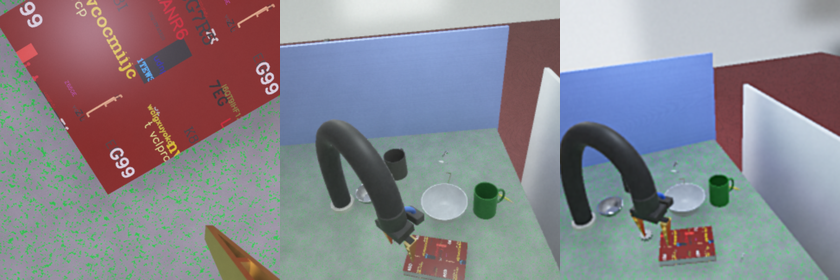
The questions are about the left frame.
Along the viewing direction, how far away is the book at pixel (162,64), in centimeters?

16.8 cm

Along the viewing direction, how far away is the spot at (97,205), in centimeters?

21.0 cm

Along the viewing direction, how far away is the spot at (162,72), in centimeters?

16.9 cm

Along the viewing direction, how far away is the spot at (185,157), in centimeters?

21.1 cm

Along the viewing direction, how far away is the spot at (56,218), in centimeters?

20.8 cm

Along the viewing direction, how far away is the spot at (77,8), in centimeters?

15.6 cm

